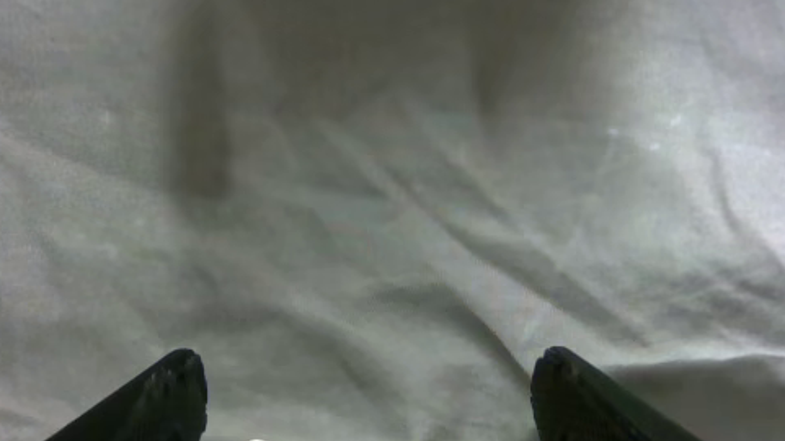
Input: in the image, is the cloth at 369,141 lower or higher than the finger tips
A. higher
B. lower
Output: A
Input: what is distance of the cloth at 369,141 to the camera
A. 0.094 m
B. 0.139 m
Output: B
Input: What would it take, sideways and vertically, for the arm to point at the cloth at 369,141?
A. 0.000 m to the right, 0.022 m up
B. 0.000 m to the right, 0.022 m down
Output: A
